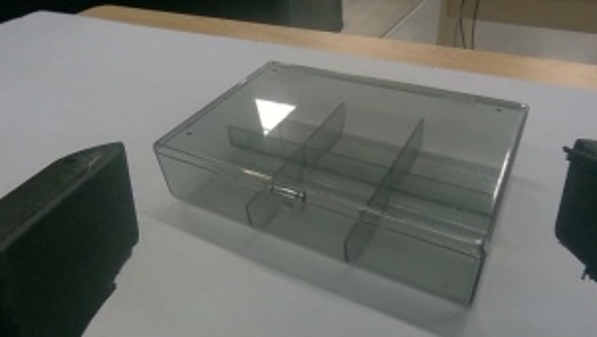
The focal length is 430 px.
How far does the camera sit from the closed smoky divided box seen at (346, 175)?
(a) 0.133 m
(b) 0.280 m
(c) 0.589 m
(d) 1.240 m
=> b
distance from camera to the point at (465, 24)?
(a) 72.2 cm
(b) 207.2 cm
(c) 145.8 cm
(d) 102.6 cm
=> c
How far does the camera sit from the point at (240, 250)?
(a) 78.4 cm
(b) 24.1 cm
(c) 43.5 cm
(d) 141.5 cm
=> b
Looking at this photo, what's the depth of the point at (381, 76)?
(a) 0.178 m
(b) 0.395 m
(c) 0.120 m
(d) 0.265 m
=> b
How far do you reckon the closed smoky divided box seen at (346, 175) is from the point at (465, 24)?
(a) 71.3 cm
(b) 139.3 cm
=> b
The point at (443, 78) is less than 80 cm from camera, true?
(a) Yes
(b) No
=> a
